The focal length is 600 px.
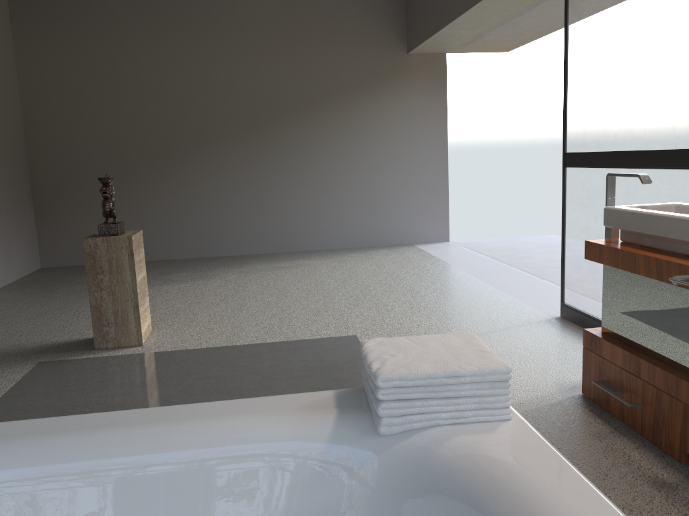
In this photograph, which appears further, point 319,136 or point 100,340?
point 319,136

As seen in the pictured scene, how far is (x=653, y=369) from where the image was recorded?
7.22ft

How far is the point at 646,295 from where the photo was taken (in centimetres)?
229

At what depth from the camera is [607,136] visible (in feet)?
18.1

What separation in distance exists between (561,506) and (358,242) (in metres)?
6.44

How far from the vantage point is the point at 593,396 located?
262 centimetres

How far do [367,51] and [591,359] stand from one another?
5.38 meters

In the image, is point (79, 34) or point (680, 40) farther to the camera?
point (79, 34)

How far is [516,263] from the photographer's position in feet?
19.4

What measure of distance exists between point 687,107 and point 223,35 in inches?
190

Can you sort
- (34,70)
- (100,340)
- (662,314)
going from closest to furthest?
(662,314)
(100,340)
(34,70)

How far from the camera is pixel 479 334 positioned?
3.66 meters

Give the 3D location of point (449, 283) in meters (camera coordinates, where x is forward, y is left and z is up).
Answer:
(5.14, -0.90, -0.27)

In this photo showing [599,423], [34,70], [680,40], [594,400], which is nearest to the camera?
[599,423]

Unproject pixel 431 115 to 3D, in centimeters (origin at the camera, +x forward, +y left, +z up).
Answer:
(733, -107, 168)

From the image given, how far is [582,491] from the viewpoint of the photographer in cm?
106

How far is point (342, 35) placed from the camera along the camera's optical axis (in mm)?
7035

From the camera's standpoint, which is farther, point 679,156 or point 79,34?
point 79,34

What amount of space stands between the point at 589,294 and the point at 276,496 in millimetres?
7878

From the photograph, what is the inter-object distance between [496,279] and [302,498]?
4.16m

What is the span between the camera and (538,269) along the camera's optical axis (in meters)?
5.61

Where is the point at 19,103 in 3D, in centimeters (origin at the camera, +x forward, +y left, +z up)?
(661, 360, 165)

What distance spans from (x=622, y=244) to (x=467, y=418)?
4.85 ft
